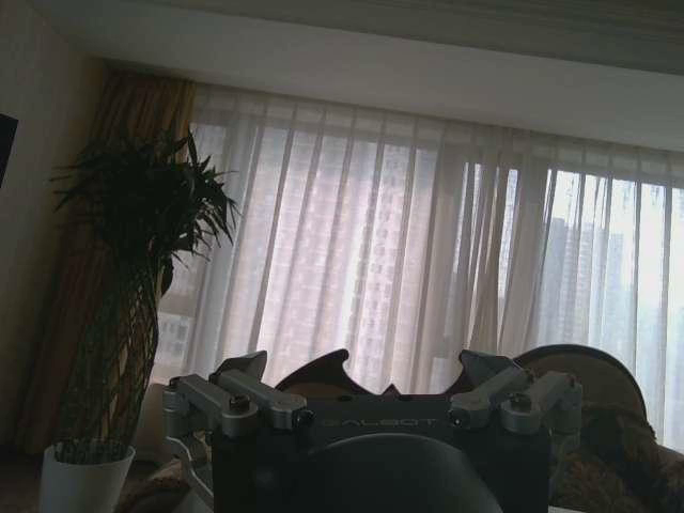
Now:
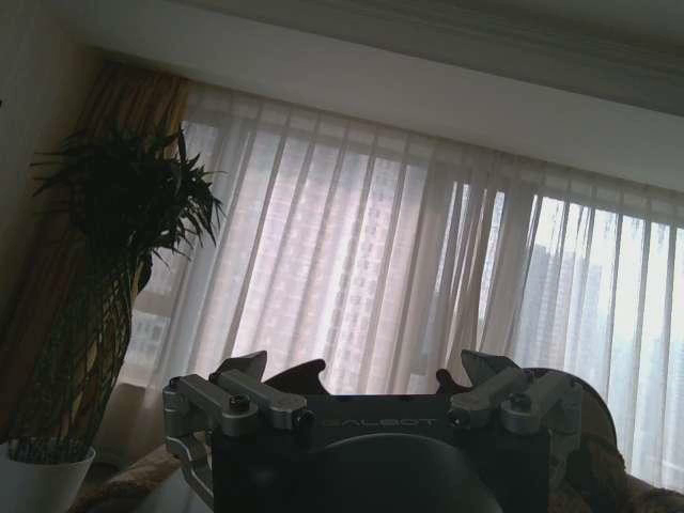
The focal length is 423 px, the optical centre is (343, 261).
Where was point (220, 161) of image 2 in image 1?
[231, 161]
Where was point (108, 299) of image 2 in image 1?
[134, 304]
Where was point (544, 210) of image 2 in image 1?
[559, 183]
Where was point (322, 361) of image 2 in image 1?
[345, 351]
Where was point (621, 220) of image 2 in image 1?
[640, 188]
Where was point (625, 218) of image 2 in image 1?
[644, 186]
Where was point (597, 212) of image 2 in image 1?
[615, 181]
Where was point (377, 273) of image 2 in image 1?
[394, 258]
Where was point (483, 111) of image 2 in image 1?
[490, 89]
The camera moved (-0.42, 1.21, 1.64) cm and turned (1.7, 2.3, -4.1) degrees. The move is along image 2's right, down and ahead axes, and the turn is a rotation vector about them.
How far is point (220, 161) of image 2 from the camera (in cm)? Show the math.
Same point in image 1: (231, 161)
Lens distortion: small
Corrected for the turn = (231, 161) rotated by (-1.7, -2.3, 4.1) degrees = (221, 165)
Shift in y = 165 − 161 = 4 px, too small to triangulate
Depth ≈ 259.2 cm
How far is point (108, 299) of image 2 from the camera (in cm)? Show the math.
Same point in image 1: (134, 304)
Lens distortion: small
Corrected for the turn = (134, 304) rotated by (-1.7, -2.3, 4.1) degrees = (109, 302)
Shift in y = 302 − 299 = 3 px, too small to triangulate
Depth ≈ 174.8 cm
